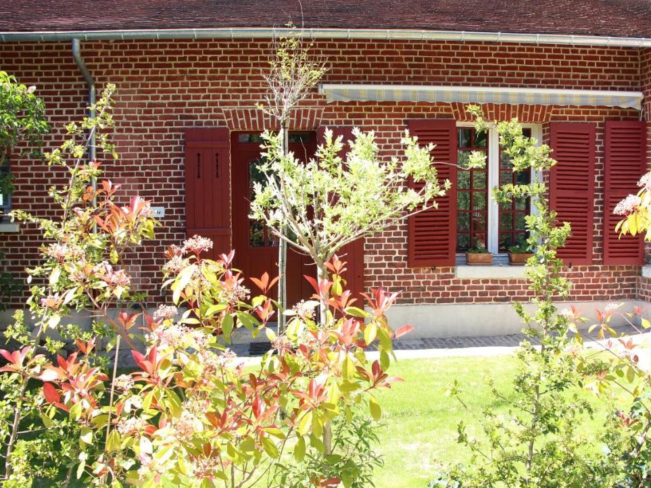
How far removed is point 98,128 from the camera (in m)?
9.12

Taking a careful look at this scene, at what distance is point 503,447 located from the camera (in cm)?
421

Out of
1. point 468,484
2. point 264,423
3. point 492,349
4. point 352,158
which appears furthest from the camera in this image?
point 492,349

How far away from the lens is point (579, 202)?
32.1ft

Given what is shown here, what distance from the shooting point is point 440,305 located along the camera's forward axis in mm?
9703

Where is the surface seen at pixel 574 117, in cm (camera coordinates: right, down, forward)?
(336, -171, 980)

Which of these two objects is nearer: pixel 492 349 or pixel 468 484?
pixel 468 484

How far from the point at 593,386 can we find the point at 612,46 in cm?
678

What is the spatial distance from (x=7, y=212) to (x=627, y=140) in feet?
27.3

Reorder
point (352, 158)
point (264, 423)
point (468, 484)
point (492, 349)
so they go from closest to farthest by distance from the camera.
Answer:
point (264, 423), point (468, 484), point (352, 158), point (492, 349)

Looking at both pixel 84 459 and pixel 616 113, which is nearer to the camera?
pixel 84 459

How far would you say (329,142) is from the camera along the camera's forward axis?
573cm

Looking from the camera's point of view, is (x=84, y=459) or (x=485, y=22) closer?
(x=84, y=459)

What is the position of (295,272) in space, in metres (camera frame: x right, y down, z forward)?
(-0.41, 0.39, 9.88)

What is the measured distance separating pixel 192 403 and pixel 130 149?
6820 millimetres

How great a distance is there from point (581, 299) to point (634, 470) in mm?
6037

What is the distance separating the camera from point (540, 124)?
33.0ft

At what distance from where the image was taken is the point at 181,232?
9411 mm

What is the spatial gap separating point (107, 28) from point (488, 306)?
598cm

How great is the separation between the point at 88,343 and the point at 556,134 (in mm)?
7839

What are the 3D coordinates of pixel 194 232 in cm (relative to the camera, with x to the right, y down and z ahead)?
(-166, -15, 926)

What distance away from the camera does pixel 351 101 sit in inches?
370

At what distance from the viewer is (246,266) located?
32.3 ft
